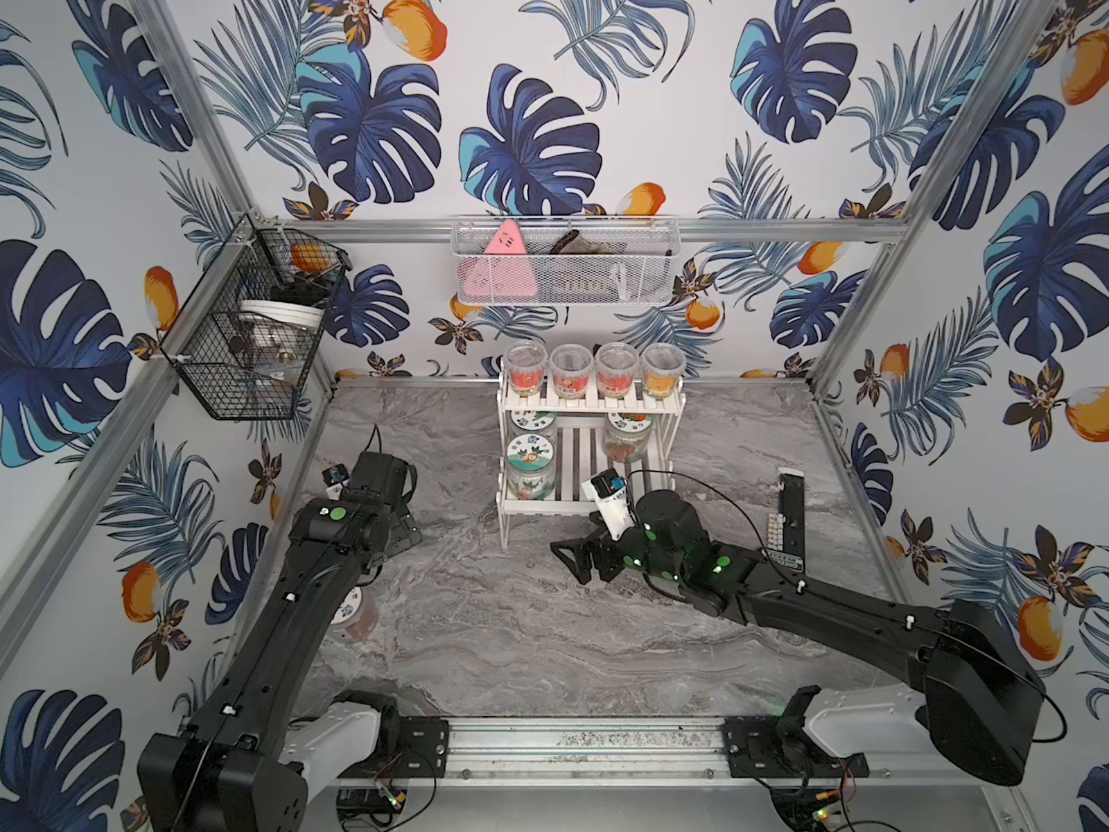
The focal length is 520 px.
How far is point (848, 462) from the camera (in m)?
1.150
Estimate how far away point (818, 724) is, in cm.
63.0
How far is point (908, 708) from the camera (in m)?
0.511
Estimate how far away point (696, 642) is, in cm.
86.3
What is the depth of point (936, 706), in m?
0.431
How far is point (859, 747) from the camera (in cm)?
59.3
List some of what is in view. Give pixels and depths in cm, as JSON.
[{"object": "clear seed container", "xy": [525, 361], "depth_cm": 79.6}, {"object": "clear seed container", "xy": [571, 365], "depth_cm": 79.2}, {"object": "green lid seed jar", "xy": [522, 421], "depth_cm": 88.0}]
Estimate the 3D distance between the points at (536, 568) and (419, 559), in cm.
21.5
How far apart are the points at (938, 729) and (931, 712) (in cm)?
2.1
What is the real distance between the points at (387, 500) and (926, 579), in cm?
94.0
